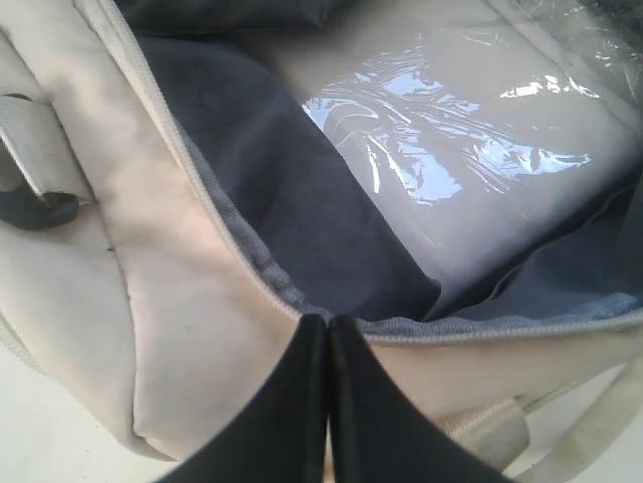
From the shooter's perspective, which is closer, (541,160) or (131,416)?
(131,416)

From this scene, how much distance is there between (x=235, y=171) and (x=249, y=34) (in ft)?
0.358

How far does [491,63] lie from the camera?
29.5 centimetres

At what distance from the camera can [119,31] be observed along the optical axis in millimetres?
165

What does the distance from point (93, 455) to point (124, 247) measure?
7.44 inches

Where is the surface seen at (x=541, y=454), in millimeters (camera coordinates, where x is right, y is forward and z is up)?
(128, 289, -136)

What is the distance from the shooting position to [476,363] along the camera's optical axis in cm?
14.0

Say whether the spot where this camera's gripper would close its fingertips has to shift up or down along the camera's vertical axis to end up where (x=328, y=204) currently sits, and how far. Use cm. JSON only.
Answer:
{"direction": "up", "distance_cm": 3.8}

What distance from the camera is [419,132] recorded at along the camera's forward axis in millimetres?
282

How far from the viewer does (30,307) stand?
0.477 feet

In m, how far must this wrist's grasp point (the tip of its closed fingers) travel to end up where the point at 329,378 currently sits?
0.028

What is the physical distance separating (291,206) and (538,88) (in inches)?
6.85

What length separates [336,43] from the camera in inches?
11.95

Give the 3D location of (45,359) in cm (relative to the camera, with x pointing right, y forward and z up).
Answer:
(-8.0, 14.5, -4.1)

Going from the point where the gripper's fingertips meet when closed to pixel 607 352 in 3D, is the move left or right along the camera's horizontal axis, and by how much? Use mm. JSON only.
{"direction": "right", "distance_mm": 80}

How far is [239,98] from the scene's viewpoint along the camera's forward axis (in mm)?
225

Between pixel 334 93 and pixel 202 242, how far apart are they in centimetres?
16.5

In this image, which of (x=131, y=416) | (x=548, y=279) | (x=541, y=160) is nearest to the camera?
(x=131, y=416)

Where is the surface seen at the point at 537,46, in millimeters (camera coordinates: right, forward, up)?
(129, 297, 102)

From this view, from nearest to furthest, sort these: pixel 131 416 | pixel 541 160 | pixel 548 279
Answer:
pixel 131 416, pixel 548 279, pixel 541 160

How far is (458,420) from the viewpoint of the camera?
0.153 metres

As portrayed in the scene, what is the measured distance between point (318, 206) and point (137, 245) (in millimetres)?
77

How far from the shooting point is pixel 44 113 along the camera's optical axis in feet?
0.549

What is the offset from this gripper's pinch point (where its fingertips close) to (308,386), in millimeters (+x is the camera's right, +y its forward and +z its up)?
(-4, -36, 4)

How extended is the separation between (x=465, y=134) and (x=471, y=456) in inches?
9.35

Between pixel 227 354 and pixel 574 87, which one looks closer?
pixel 227 354

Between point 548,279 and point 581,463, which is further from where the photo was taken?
point 581,463
